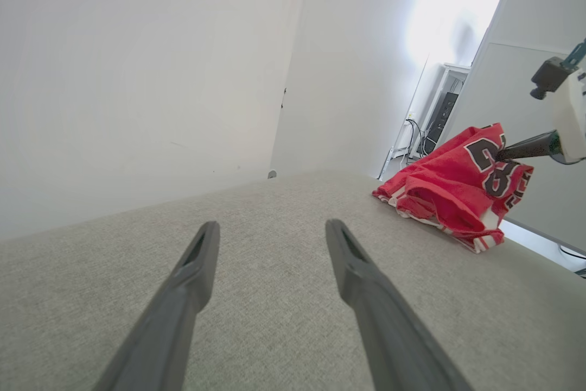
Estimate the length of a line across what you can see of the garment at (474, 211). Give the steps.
Real size ~ 14.5 cm
Endpoints: (431, 153), (499, 243)
Size in the image = sqrt((499 - 431)**2 + (243 - 153)**2) = 113 px
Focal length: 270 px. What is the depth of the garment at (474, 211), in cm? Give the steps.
Distance = focal length * real size / size in the image = 270 * 14.5 / 113 = 34.6 cm
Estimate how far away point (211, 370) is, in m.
0.143
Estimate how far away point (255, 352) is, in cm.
15.7
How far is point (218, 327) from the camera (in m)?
0.167
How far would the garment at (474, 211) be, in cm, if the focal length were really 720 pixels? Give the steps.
Distance = focal length * real size / size in the image = 720 * 14.5 / 113 = 92.4 cm
